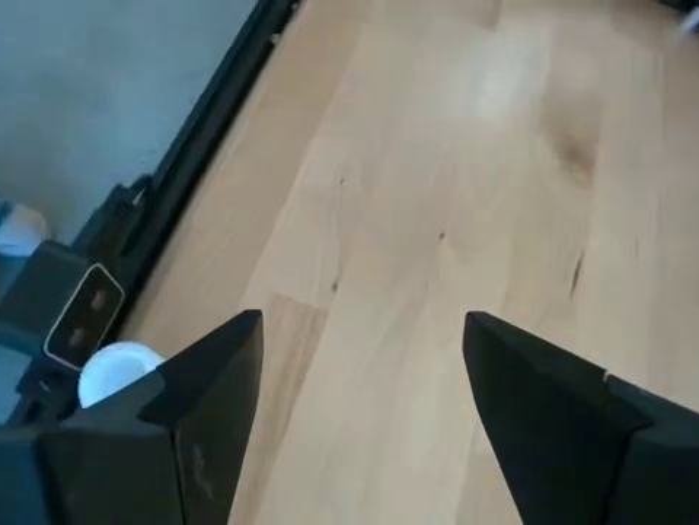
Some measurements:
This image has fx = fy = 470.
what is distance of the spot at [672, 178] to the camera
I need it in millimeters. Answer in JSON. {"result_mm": 350}
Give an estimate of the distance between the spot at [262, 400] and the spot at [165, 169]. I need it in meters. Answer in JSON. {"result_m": 0.145}
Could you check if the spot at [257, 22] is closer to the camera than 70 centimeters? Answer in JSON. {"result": true}
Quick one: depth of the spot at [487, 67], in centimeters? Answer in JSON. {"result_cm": 35.7}
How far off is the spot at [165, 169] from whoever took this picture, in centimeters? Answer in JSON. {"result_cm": 27.2}
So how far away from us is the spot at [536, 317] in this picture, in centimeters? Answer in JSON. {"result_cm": 28.6}
